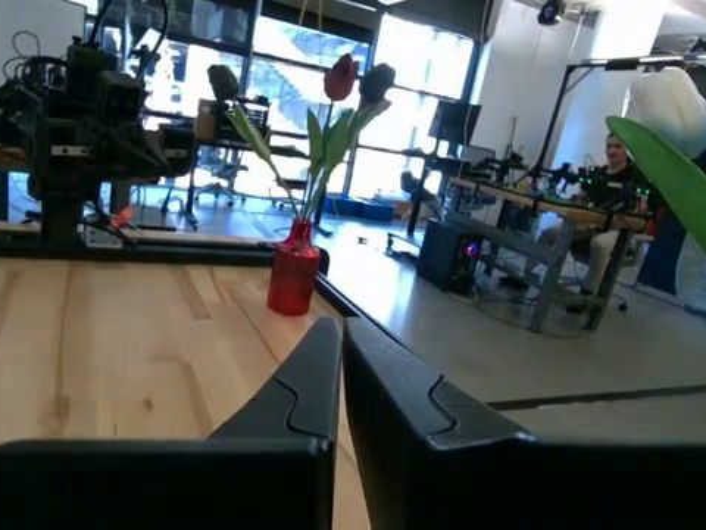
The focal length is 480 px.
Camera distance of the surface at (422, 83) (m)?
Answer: 5.422 metres.
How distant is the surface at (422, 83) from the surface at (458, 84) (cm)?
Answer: 42.6 centimetres.
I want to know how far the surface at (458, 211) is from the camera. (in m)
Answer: 4.107 metres.
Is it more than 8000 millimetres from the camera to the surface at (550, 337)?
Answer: No.
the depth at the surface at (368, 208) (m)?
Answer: 5.461 metres.
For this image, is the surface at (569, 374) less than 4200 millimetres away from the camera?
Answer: Yes.
